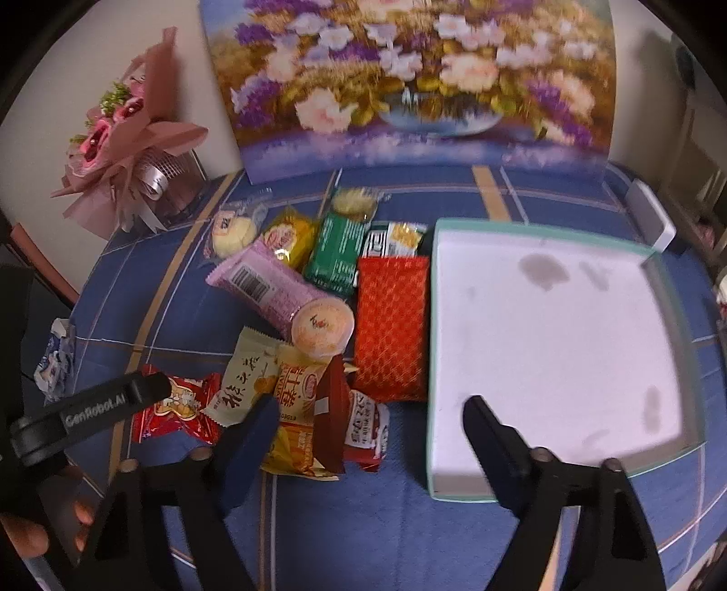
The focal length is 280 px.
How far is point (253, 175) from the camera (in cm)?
38.9
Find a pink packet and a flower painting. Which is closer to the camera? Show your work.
Pink packet: pixel (253, 273), depth ~ 21.0 cm
Flower painting: pixel (324, 85), depth ~ 27.2 cm
Compare the depths: 21.0 < 27.2
Closer: pink packet
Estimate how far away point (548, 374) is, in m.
0.185
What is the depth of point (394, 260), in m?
0.231
